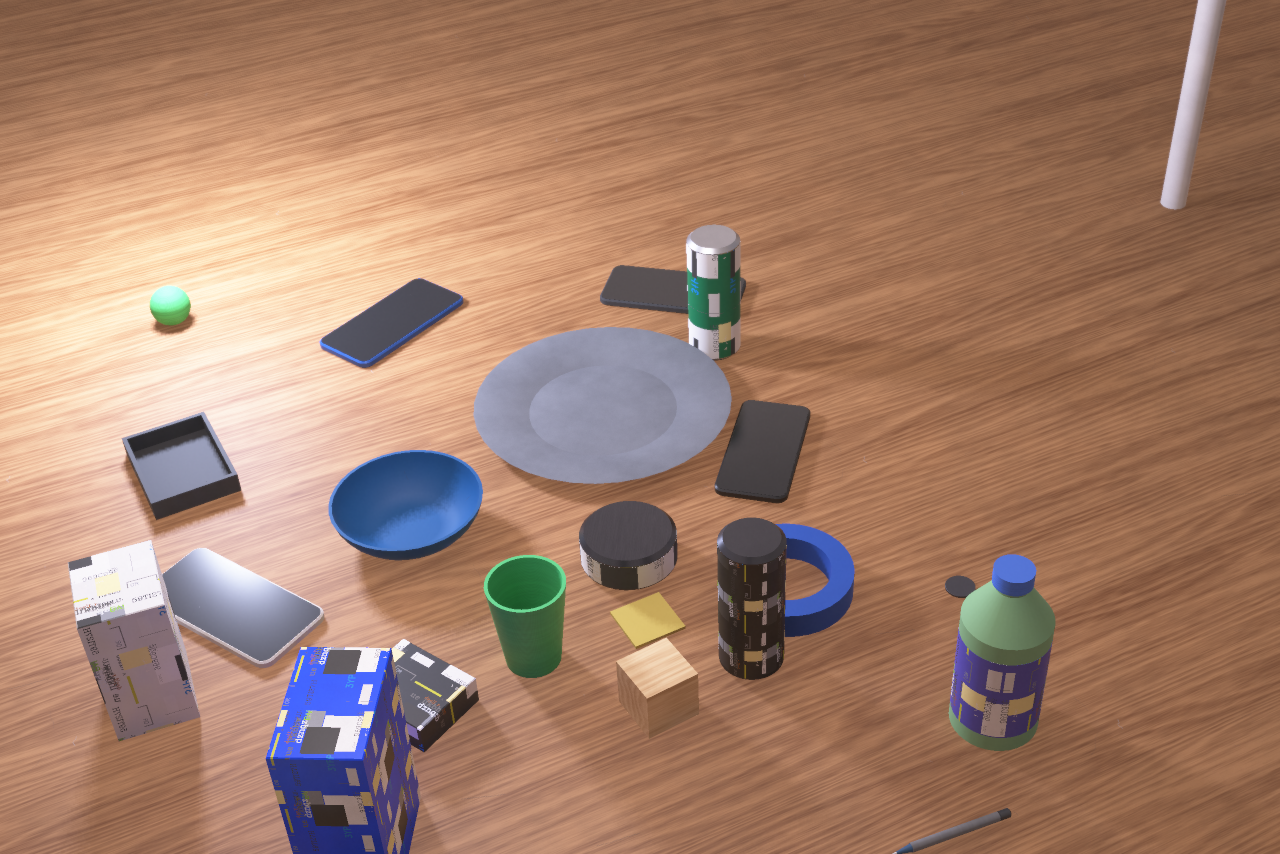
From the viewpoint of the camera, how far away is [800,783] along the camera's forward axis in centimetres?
117.4

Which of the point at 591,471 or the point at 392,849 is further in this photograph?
the point at 591,471

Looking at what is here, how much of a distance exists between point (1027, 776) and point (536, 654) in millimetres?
389

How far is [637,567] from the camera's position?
4.341 feet

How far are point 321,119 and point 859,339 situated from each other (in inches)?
33.37

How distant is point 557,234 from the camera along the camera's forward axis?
1812 mm

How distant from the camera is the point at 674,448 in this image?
1475mm

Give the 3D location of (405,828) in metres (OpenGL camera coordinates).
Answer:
(-0.169, -0.289, -1.125)

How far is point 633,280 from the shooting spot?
1.714 m

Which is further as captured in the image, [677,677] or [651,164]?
[651,164]

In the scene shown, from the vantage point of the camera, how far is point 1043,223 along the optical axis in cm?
178.7

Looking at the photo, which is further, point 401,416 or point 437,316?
point 437,316

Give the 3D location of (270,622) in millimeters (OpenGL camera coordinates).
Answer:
(-312, -165, -1320)

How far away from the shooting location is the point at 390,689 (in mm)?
1077

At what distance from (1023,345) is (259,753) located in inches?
33.78

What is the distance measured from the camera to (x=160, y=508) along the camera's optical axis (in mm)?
1438

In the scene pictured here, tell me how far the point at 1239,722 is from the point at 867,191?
85.3 cm
